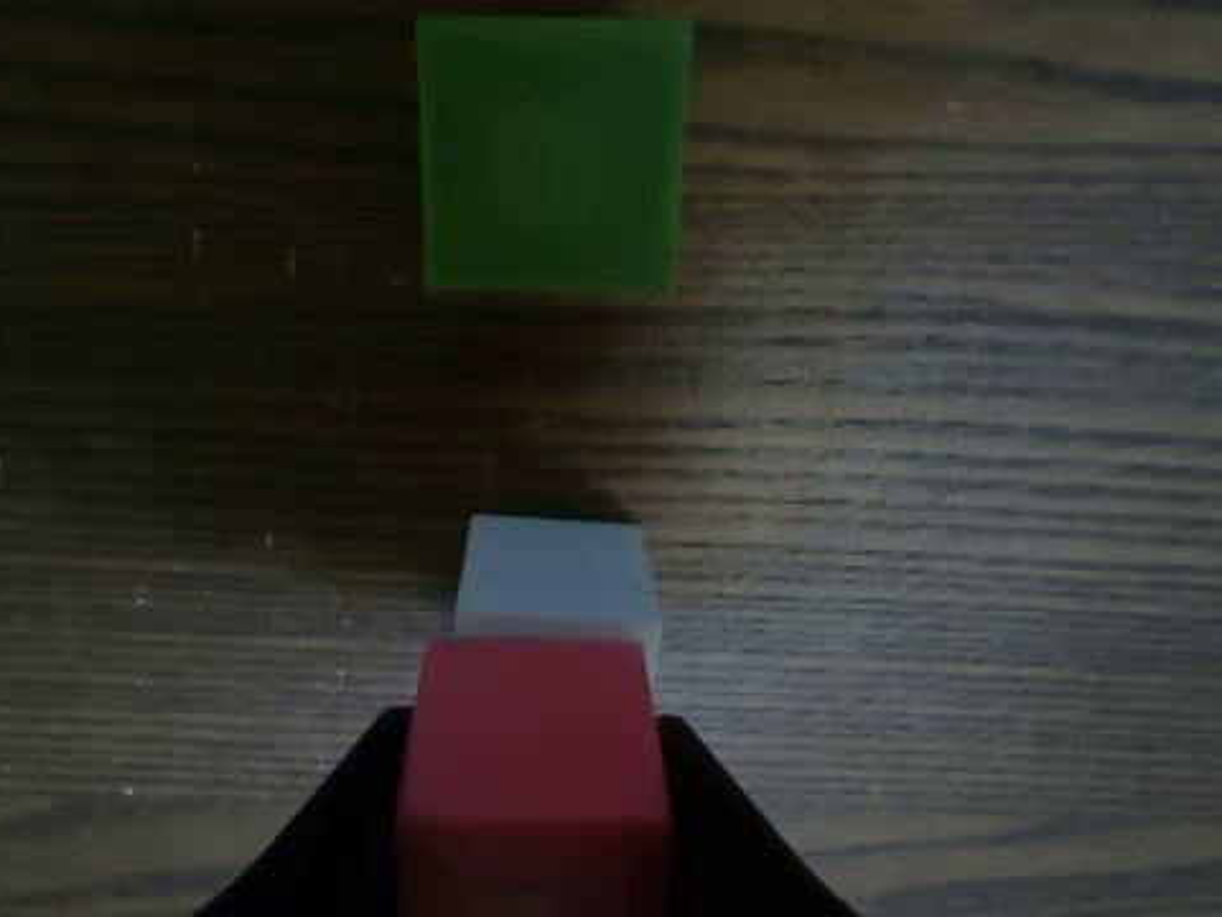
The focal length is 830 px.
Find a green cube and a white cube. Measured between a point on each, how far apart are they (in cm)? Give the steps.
Green cube: at (553, 154), depth ≈ 8.3 cm
White cube: at (553, 574), depth ≈ 11.1 cm
Difference in the image plane ≈ 4.6 cm
Depth difference = 11.1 - 8.3 = 2.8 cm
Distance = sqrt(difference in the image plane^2 + depth difference^2) = sqrt(4.6^2 + 2.8^2) = 5.4 cm
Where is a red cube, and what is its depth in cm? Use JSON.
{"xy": [533, 796], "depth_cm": 7.6}
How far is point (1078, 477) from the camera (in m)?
0.120
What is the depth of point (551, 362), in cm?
11.5
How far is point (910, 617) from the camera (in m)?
0.130
